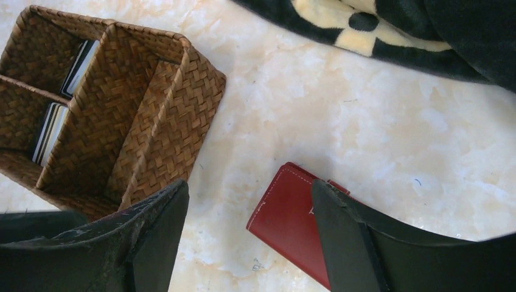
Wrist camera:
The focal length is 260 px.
Prompt: Is there more horizontal room between the wicker basket at pixel column 144, row 103 and the left edge of the photo than between it and the right edge?
Response: no

Prompt: If the wicker basket at pixel column 144, row 103 slid sideways at a constant speed, which way, left or right, would get it out of the photo sooner?
Response: left

